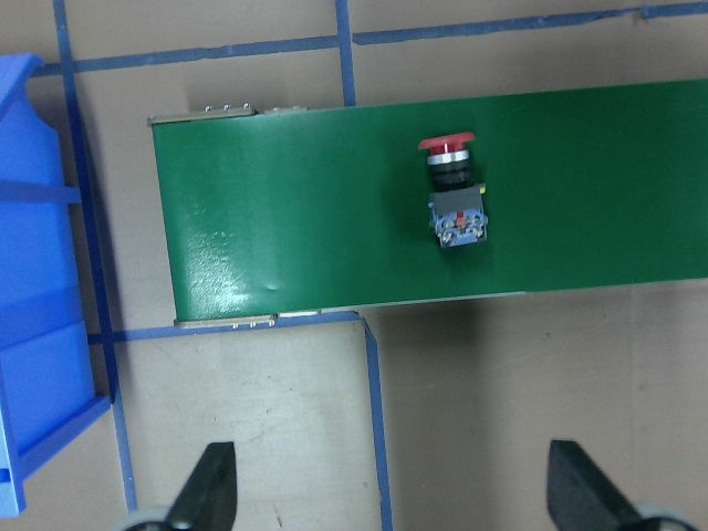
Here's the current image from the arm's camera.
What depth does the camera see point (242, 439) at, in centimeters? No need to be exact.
48 centimeters
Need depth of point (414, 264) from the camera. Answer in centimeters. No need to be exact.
39 centimeters
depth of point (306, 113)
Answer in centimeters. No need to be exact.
38 centimeters
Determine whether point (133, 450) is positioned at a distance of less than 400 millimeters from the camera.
no
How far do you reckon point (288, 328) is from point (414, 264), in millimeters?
143 millimeters
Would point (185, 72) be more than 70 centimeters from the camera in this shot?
no
